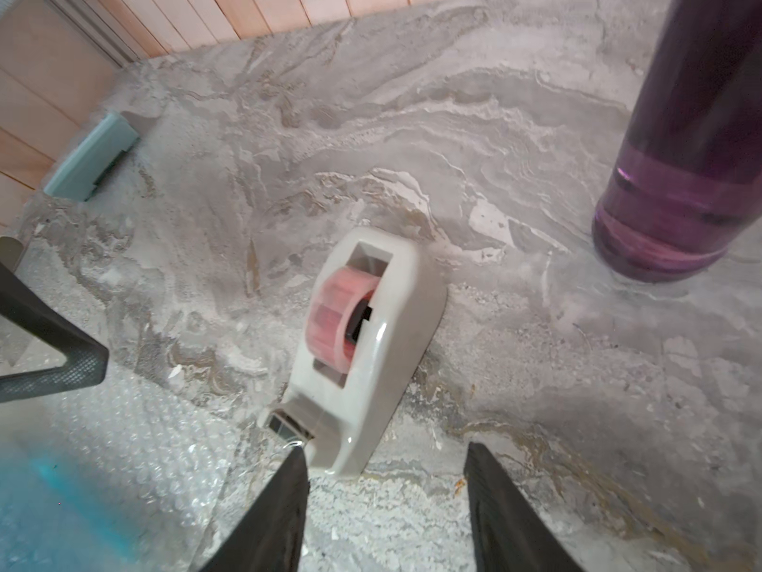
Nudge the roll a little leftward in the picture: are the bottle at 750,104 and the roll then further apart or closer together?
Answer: further apart
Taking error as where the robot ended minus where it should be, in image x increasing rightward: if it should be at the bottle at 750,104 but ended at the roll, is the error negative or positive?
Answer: negative
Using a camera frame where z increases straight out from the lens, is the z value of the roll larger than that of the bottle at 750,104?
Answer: yes
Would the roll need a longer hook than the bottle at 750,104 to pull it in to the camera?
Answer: yes
